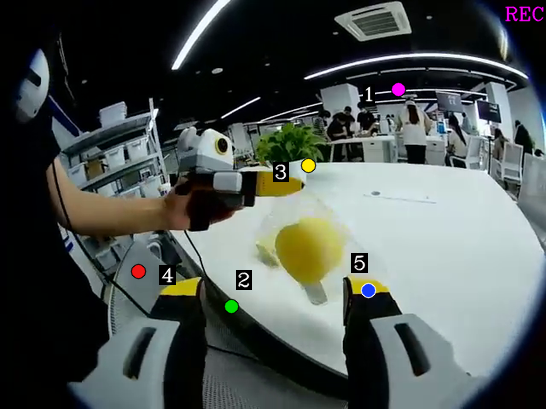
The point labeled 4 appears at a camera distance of 205 millimetres.
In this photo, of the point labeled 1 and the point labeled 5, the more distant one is the point labeled 1.
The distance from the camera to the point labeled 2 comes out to 305 millimetres.
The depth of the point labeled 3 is 1349 millimetres.
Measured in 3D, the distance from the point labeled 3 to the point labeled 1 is 6028 millimetres.
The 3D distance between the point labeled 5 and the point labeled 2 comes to 304 millimetres.
